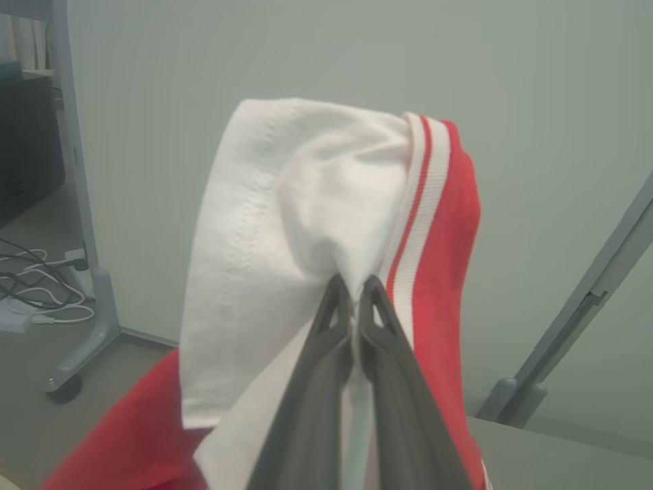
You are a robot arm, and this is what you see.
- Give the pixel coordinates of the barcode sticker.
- The camera can't see the barcode sticker from here.
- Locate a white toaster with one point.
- I don't see a white toaster.
